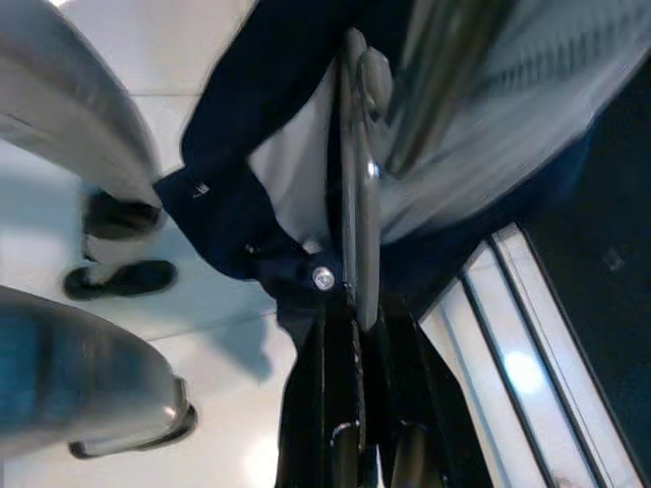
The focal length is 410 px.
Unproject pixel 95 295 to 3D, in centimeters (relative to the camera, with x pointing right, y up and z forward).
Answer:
(-39.1, -9.8, 68.6)

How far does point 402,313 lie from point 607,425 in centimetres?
106.1

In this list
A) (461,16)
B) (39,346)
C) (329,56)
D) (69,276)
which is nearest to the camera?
(461,16)

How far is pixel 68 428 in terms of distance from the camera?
0.820 feet

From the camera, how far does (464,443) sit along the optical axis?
6.4 cm

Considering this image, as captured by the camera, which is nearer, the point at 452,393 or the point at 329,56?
the point at 452,393

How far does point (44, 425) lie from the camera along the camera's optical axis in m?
0.23

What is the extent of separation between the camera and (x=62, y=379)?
0.23 metres

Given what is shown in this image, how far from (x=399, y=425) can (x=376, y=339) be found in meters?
0.02

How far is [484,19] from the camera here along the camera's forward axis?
5.7 centimetres

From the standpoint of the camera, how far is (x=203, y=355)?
721 mm

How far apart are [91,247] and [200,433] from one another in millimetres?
360

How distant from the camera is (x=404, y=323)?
0.08m

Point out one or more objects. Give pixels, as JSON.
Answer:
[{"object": "silver-grey hanger", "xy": [357, 204]}]

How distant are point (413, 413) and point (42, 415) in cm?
24.0

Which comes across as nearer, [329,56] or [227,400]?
[329,56]

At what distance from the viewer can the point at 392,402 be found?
66 mm

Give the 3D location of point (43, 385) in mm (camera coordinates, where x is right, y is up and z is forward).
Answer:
(-153, -80, 219)
